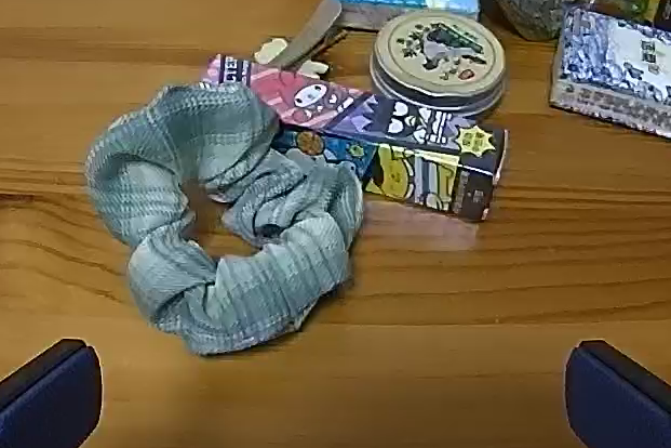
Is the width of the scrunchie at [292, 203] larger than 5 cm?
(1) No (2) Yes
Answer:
2
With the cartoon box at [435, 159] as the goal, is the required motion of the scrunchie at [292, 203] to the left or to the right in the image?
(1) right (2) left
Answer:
1
